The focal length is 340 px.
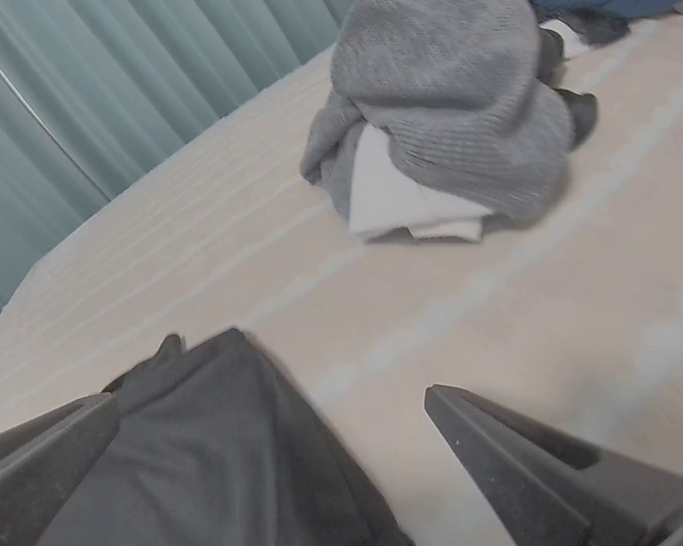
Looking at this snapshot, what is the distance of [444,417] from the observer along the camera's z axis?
94 mm

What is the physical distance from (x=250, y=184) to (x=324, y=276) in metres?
0.23

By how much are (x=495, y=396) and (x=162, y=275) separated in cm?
32.9

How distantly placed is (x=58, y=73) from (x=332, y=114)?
49.29 inches

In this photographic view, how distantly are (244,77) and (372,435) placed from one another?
4.128ft

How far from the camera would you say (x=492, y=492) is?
0.236 feet

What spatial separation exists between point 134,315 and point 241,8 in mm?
1166

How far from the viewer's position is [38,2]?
24.14 inches

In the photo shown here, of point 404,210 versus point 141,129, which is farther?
point 141,129

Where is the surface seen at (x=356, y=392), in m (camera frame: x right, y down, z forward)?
(0.008, 0.056, 0.157)

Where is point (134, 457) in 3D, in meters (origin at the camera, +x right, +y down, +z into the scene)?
(-0.108, 0.107, 0.153)

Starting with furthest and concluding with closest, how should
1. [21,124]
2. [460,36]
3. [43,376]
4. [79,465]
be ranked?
[21,124]
[43,376]
[460,36]
[79,465]

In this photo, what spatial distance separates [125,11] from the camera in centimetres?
76.9

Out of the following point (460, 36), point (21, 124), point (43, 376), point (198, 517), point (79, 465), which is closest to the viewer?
point (79, 465)

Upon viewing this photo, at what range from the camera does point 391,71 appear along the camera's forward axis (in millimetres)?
185

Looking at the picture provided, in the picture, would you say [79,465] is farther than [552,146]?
No

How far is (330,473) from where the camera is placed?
127 mm

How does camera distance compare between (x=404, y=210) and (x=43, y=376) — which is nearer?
(x=404, y=210)

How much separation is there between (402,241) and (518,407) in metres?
0.12

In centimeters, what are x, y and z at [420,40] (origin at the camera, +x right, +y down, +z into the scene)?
(5.3, -13.4, 17.4)

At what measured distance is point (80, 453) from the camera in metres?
0.06

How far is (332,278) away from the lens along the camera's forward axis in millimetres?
217

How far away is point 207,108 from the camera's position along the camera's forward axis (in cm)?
108.2
